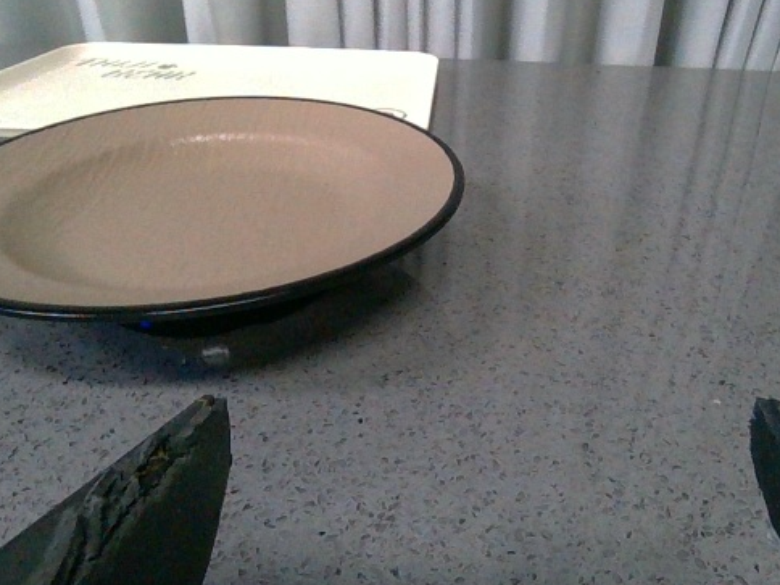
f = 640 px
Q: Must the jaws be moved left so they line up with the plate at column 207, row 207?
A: Yep
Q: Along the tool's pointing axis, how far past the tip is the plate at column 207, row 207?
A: ~208 millimetres
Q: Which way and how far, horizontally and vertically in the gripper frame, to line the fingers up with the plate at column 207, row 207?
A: Left: 114 millimetres, down: 58 millimetres
